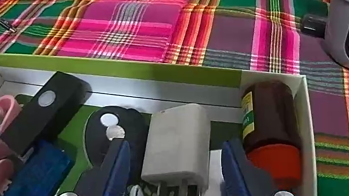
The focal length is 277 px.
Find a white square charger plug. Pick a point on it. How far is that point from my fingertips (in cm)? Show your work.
Where the fingertips would meet: pixel (175, 153), depth: about 12.9 cm
White square charger plug: pixel (177, 143), depth: about 13.5 cm
Ahead = object depth - fingertip depth = 13.5 - 12.9 = 0.6 cm
Right of the fingertips: about 0.1 cm
Down from the fingertips: about -0.4 cm
Straight-line distance = sqrt(ahead^2 + right^2 + down^2) = sqrt(0.6^2 + 0.1^2 + (-0.4)^2) = 0.7 cm
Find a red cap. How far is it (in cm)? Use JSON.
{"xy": [275, 165], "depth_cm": 11.8}
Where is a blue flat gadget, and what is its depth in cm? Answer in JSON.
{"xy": [36, 174], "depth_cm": 13.9}
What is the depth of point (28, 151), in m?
0.146
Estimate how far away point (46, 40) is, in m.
0.250
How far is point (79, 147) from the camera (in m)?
0.166
